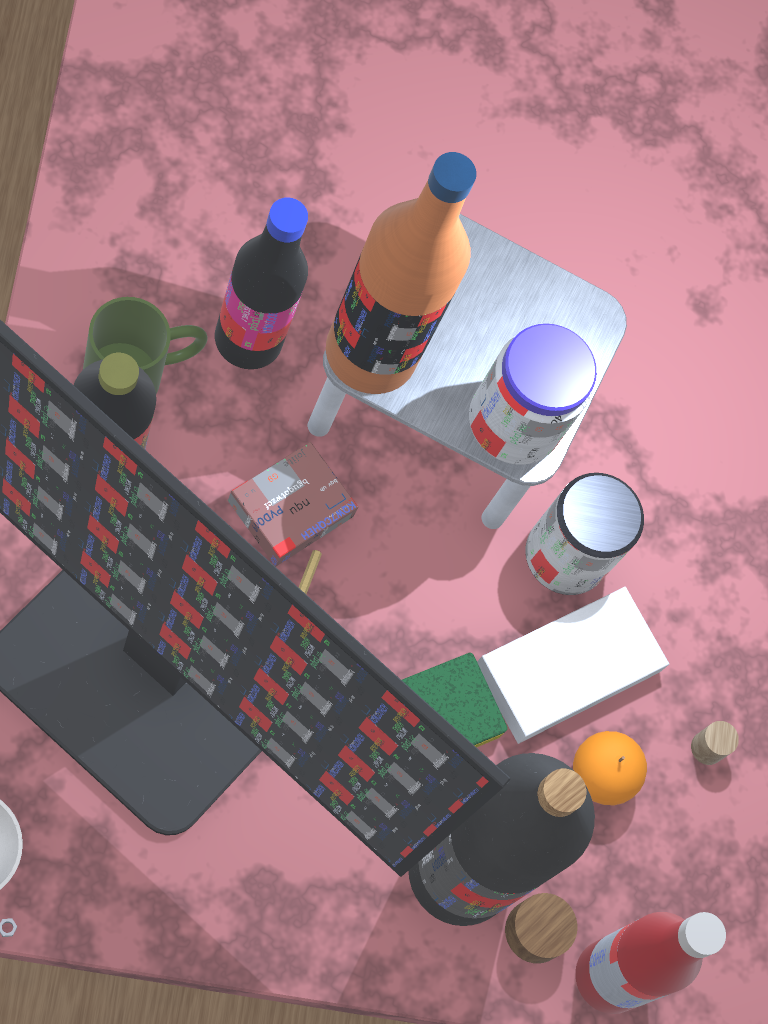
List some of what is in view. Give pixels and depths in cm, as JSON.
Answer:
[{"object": "cylinder", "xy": [541, 928], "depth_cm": 168.9}]

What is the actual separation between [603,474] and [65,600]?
1.482 feet

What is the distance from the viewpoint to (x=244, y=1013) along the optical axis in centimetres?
232.2

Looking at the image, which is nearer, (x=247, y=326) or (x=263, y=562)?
(x=263, y=562)

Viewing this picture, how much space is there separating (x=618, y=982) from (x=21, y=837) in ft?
1.547

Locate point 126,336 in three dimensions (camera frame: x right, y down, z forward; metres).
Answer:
(-0.219, -0.149, 1.805)

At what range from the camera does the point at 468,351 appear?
1734mm

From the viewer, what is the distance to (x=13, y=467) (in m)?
1.532

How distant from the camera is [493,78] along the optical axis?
78.12 inches

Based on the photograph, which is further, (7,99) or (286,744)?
(7,99)

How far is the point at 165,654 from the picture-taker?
1609mm

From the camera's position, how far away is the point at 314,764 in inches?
61.00

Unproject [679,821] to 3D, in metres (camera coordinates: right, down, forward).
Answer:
(0.247, 0.258, 1.775)

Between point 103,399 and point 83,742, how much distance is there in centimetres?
27.5

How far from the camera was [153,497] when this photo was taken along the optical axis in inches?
53.96

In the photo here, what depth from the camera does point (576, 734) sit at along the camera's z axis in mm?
1784

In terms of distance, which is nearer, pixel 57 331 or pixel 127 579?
pixel 127 579

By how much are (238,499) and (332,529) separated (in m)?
0.087
